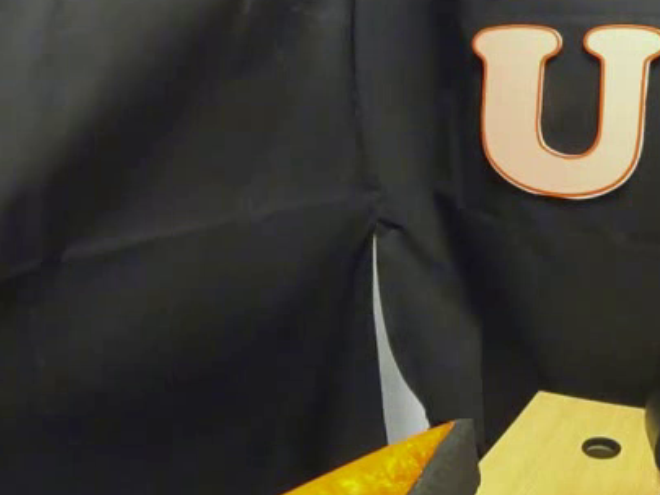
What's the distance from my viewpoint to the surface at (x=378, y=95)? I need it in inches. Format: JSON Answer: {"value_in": 39.7}
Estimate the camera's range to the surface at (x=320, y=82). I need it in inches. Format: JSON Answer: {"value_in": 37.2}
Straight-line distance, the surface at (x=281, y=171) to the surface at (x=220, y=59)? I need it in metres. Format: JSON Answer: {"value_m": 0.234}
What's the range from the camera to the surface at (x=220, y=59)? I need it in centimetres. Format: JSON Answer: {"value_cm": 77.0}
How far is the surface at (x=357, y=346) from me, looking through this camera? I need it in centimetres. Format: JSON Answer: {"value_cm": 106.4}
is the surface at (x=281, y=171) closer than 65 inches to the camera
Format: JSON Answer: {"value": true}
